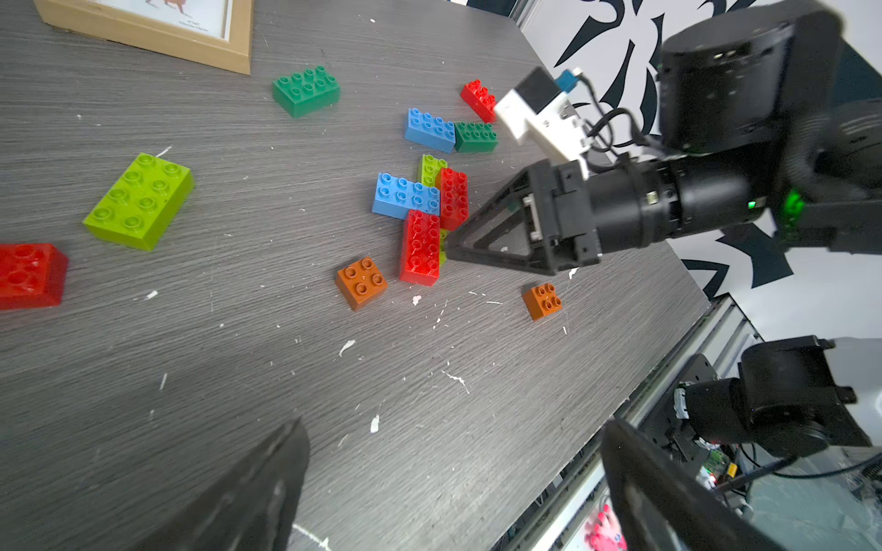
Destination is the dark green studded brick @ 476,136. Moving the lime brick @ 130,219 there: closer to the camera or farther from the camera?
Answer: farther
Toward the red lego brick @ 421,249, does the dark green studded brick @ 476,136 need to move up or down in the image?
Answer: down
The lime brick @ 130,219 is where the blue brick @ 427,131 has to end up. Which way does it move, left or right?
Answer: left
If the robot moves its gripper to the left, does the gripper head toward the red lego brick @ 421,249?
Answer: yes
